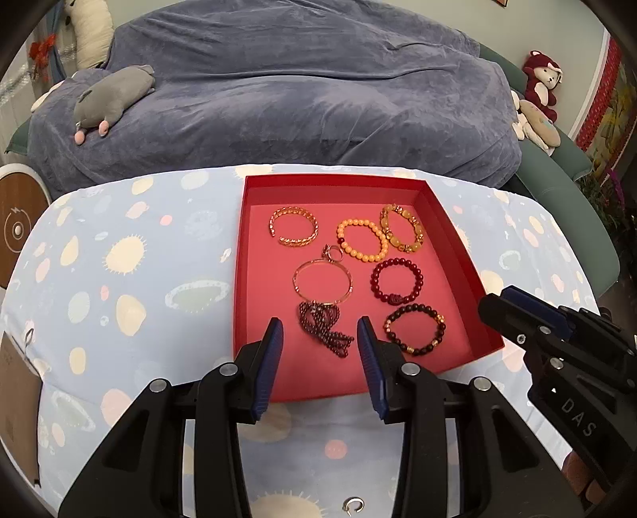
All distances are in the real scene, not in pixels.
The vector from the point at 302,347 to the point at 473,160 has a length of 39.9in.
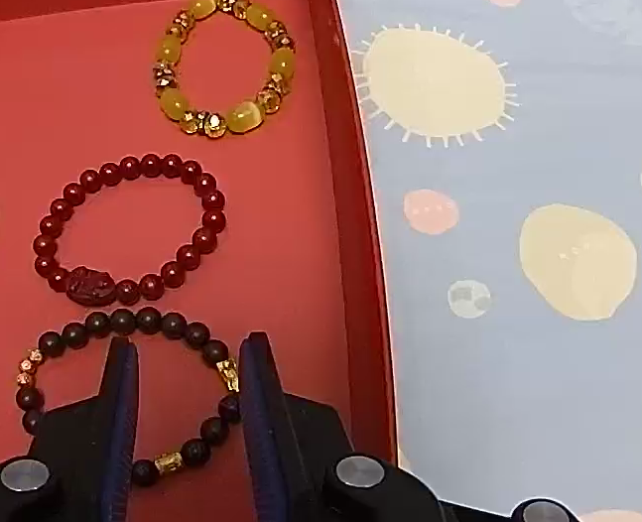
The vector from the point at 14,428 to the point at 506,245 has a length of 6.7in.
